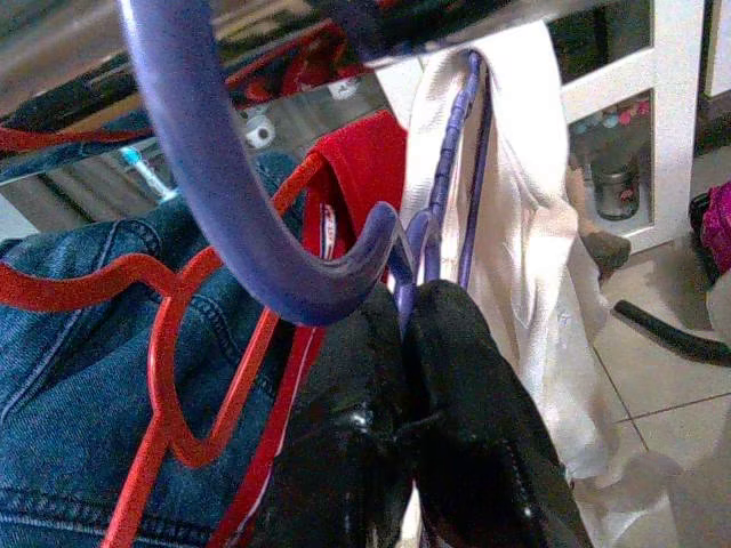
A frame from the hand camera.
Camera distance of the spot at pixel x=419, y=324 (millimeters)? 75 millimeters.
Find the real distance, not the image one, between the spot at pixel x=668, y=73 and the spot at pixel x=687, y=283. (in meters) 0.415 meters.
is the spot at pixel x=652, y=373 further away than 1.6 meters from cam No.
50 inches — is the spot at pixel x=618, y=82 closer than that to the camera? Yes.
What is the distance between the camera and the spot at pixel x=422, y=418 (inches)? 2.5 inches.
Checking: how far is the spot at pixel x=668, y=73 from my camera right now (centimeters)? 66.3 centimeters.
